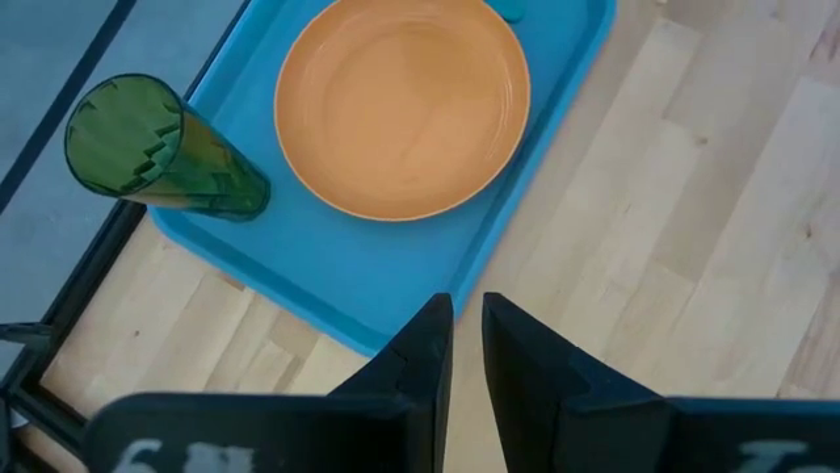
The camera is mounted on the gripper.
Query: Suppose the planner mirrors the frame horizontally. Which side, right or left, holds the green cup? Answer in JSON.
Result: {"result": "right"}
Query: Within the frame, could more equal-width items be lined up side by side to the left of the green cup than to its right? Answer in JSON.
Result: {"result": "no"}
